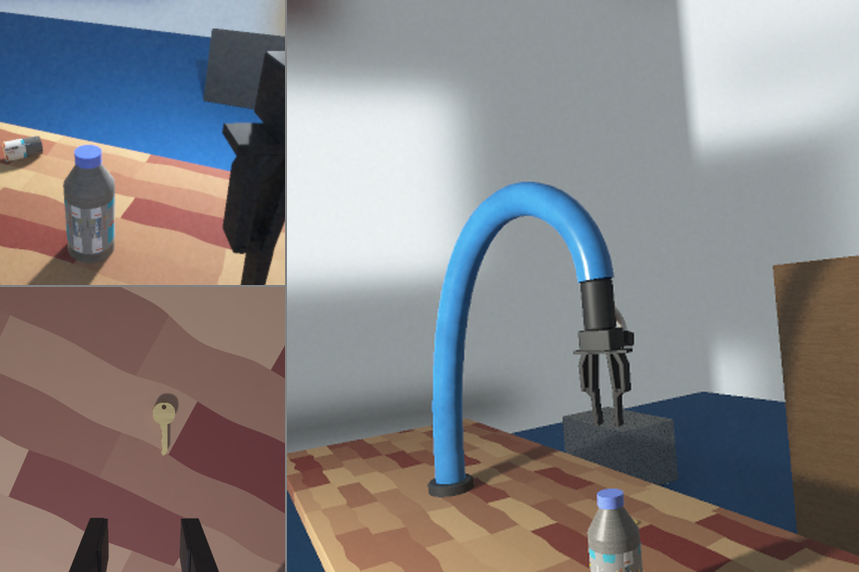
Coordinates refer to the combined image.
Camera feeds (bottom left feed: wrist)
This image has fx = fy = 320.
Checking: how far is the surface at (185, 420) from my camera right now? Reply in plain English.
Answer: It's 28.2 centimeters away.
Depth comparison between the surface at (211, 394) and the surface at (70, 554): which is farther? Reply in plain English.
Answer: It's the surface at (70, 554).
I want to know how far the key at pixel (163, 420) is from the camera. Reply in plain English.
Answer: About 27.9 centimeters from the camera.
Tell me the distance from the viewpoint to the surface at (257, 323). Reply in plain English.
Answer: Its depth is about 26.1 centimeters.
How far does the camera sit from the surface at (45, 311)? Reply in plain English.
Answer: Somewhere near 26.0 centimeters.
